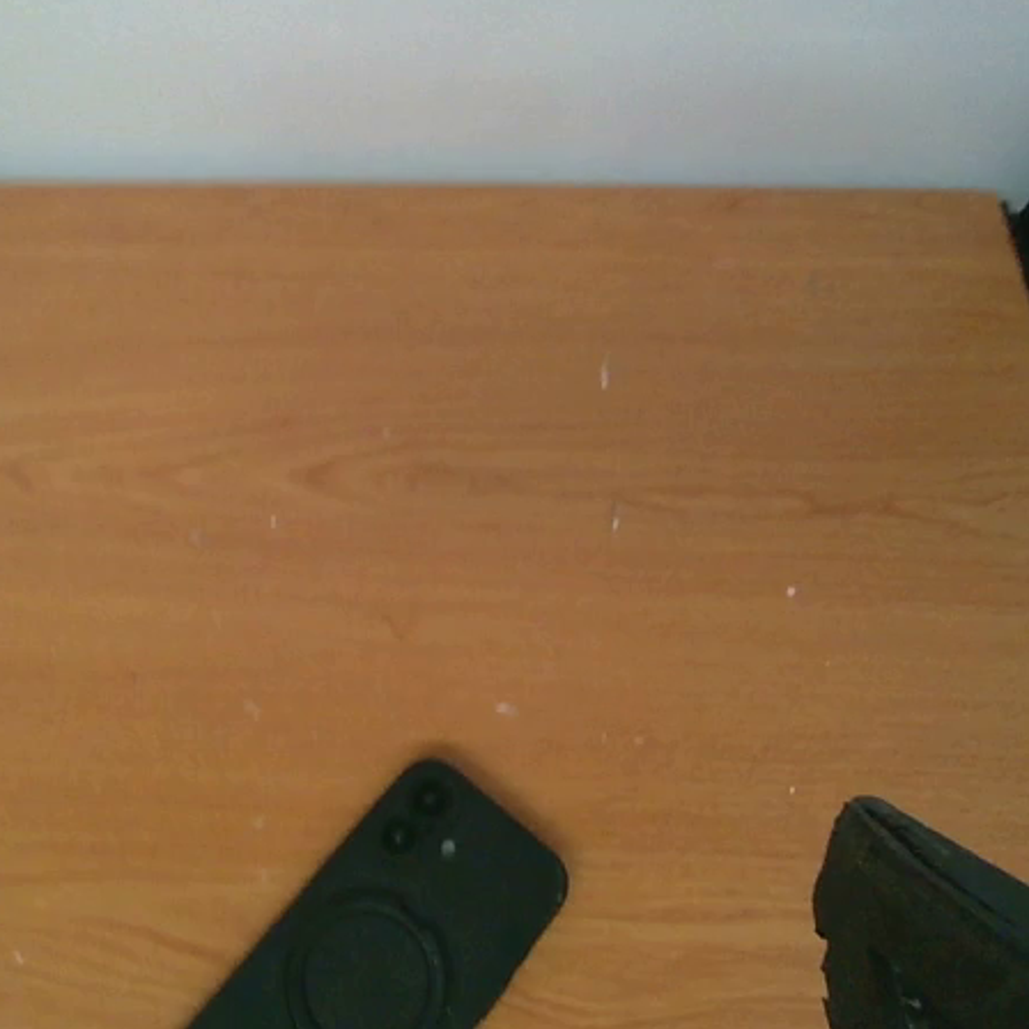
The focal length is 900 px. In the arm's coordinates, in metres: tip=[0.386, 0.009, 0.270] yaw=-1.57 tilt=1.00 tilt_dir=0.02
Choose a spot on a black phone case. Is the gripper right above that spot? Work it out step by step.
Black phone case: pixel (380, 945)
Spot straight below the gripper: (438, 963)
Error right in the image ≈ -0.020 m
Error up in the image ≈ 0.006 m
Image right, in the arm's axes = (cos(yaw), sin(yaw)) = (cos(-1.57), sin(-1.57)) = (0.001, -1.000)
Image up, in the arm's axes = (-sin(yaw), cos(yaw)) = (1.000, 0.001)
Move = error right · image right + error up · image up = -0.020 · (0.001, -1.000) + 0.006 · (1.000, 0.001) = (0.006, 0.020) m
Target = tip + move = (0.386, 0.009) + (0.006, 0.020) = (0.392, 0.029) m
Distance to move = √(0.006² + 0.020²) = 0.021 m
Lined up (within 0.02 m)? 0.021 ≥ 0.02, so no
